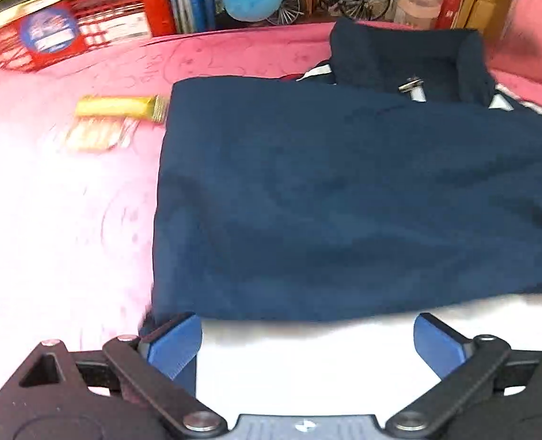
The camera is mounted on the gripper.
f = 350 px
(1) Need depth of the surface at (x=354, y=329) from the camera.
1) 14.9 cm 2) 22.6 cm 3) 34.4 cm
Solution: 2)
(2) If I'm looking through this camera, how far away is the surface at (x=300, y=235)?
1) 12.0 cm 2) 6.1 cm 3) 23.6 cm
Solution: 3)
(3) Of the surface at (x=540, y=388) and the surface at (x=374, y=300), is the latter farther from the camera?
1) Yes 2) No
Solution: 1)
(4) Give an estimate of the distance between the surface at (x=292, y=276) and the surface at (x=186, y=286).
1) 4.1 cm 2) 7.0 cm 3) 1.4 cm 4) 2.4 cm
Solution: 2)
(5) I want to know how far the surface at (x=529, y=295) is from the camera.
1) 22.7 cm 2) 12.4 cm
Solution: 1)
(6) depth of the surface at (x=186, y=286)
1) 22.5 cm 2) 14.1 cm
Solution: 1)
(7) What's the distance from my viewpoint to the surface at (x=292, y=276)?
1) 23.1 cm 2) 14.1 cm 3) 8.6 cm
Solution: 1)
